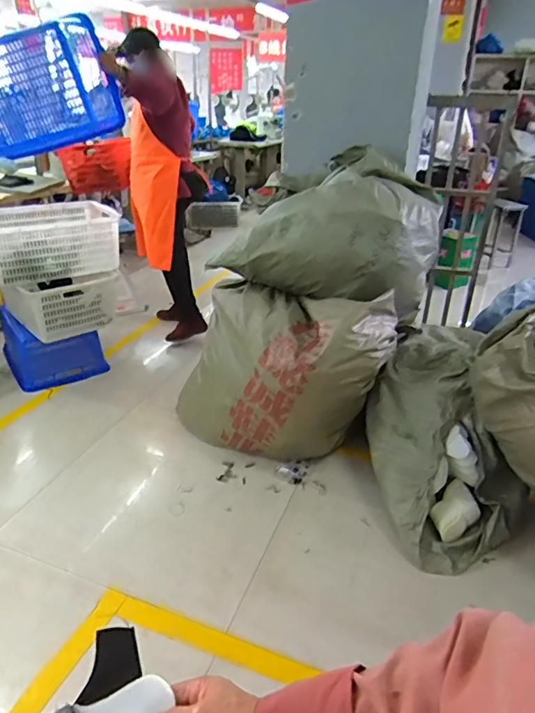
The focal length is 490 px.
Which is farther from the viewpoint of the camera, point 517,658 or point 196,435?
point 196,435

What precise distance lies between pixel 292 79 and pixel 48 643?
1923mm

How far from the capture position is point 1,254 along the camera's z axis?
1.86 m

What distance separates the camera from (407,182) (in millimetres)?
1611

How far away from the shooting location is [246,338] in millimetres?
1619

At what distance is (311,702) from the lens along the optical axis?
41.9cm

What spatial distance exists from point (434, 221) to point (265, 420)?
83.9 centimetres

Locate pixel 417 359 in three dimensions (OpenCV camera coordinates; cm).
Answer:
(51.0, 1.1, 166.9)

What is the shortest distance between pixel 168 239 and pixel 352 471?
143.1cm

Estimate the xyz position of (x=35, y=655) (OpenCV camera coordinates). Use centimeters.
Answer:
(-55.2, 71.1, 116.9)

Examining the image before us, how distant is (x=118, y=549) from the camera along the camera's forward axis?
1.39 meters

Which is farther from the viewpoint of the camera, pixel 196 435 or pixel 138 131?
pixel 138 131

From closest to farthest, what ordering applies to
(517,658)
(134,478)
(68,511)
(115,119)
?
(517,658), (68,511), (134,478), (115,119)

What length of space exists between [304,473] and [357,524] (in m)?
0.26

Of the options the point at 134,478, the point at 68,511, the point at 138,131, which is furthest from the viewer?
the point at 138,131

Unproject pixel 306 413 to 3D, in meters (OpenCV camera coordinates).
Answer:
(0.122, 0.180, 1.556)

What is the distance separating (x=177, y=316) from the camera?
2589 millimetres

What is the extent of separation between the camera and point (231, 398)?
1.68m

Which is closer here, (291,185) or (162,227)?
(291,185)

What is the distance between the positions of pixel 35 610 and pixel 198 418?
0.76m

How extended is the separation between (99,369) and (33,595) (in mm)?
1143

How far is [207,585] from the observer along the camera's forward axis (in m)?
1.36

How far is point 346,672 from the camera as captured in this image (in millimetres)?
430
